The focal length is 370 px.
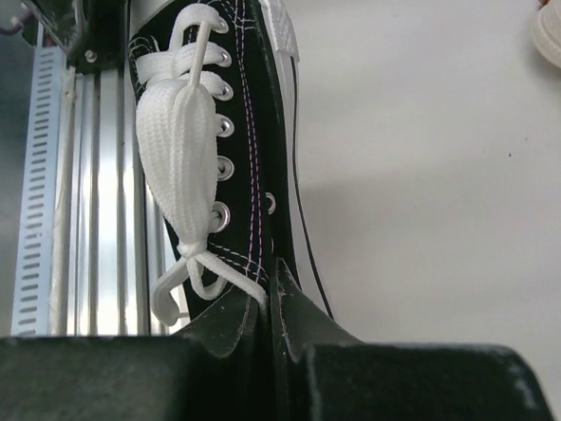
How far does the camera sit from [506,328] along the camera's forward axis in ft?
1.003

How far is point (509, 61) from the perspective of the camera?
0.388 meters

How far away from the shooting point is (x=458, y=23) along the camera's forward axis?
0.412 meters

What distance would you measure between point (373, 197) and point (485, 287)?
0.407 feet

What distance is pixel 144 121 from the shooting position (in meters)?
0.111

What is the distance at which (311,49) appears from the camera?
1.388 ft

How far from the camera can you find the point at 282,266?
0.419 feet

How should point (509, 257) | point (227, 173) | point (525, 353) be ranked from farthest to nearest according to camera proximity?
point (509, 257)
point (525, 353)
point (227, 173)

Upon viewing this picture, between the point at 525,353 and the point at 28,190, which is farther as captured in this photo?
the point at 28,190

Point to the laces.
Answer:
(177, 149)

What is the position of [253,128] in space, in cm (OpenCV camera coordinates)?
(-1.0, -3.2, 14.5)

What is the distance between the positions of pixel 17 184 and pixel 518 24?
0.574 m

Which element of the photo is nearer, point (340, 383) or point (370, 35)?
point (340, 383)

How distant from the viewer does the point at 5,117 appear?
44.2cm

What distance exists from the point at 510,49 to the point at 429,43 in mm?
81

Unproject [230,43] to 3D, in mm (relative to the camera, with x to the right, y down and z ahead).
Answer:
(-21, -69, 154)

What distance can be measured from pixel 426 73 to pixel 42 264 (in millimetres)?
445

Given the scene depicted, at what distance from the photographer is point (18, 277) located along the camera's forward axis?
36.9 centimetres
